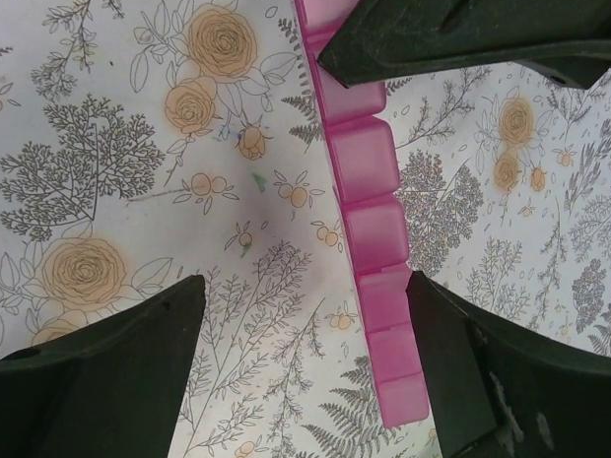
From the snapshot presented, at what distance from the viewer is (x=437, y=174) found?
0.286 metres

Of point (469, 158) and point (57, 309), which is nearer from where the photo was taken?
point (57, 309)

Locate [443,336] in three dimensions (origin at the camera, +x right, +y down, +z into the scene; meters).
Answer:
(0.040, 0.031, 0.110)

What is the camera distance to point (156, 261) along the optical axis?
218mm

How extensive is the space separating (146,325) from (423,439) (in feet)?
0.973

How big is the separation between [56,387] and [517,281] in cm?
35.3

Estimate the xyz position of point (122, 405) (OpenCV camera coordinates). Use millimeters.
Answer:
(-41, 40, 86)

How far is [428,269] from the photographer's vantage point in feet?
0.964

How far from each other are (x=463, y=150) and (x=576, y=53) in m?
0.189

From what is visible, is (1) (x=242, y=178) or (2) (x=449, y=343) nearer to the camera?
(2) (x=449, y=343)

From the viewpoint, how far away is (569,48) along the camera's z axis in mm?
109

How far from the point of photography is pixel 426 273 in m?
0.294

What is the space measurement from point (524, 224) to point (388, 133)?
25.5 cm

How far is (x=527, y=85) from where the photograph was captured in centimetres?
31.1

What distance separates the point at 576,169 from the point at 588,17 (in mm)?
289

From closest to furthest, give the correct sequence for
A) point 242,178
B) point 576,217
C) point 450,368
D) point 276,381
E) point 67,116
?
point 450,368 → point 67,116 → point 242,178 → point 276,381 → point 576,217

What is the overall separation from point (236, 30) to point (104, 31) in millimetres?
68

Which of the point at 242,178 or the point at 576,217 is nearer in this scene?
the point at 242,178

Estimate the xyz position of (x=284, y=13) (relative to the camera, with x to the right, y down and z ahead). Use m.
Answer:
(-0.013, -0.128, 0.229)

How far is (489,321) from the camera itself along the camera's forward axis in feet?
0.313

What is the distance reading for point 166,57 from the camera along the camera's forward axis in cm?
20.8

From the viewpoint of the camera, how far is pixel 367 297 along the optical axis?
0.149 metres

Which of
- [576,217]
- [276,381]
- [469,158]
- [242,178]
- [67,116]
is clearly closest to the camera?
[67,116]
